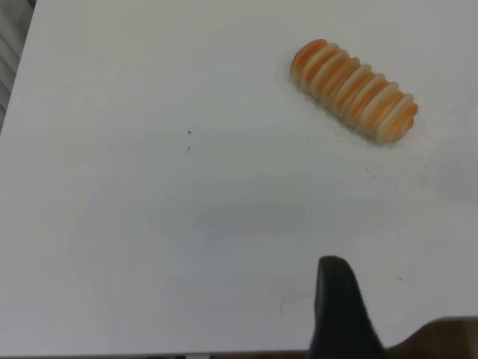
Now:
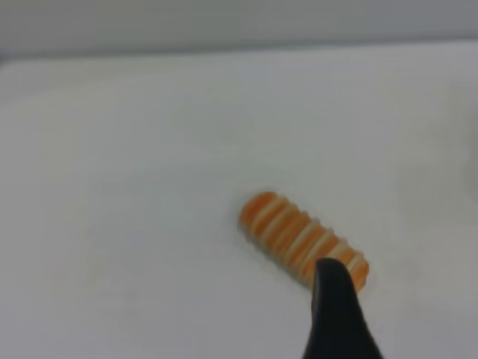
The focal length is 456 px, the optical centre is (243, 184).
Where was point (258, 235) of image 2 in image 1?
[308, 81]
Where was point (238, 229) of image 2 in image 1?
[290, 84]
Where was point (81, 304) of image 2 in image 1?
[153, 141]
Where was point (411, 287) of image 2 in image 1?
[455, 130]
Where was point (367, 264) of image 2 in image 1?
[415, 105]
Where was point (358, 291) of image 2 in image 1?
[403, 129]
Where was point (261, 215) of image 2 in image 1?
[312, 61]
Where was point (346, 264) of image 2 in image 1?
[393, 102]
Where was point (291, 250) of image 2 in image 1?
[340, 92]
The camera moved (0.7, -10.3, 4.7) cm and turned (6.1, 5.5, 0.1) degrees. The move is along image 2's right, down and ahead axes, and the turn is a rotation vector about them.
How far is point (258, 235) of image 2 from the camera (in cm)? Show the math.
Same point in image 1: (308, 81)
Lens distortion: small
With the camera's turn undone = (308, 81) rotated by (-6.1, -5.5, -0.1) degrees = (263, 132)
Shift in y = 132 - 235 = -103 px
Pixels from centre = 132 - 184 = -52 px
Depth = (focal length * move down - pixels from centre * move ahead) / shift = (456 * (-10.3) - (-52) * 4.7) / (-103) = (-4696.8 - (-244.4)) / (-103) = -4452.4 / (-103) = 43.2 cm
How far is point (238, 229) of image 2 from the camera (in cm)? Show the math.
Same point in image 1: (290, 84)
Lens distortion: small
With the camera's turn undone = (290, 84) rotated by (-6.1, -5.5, -0.1) degrees = (245, 134)
Shift in y = 134 - 229 = -95 px
Pixels from centre = 134 - 184 = -50 px
Depth = (focal length * move down - pixels from centre * move ahead) / shift = (456 * (-10.3) - (-50) * 4.7) / (-95) = (-4696.8 - (-235)) / (-95) = -4461.8 / (-95) = 47.0 cm
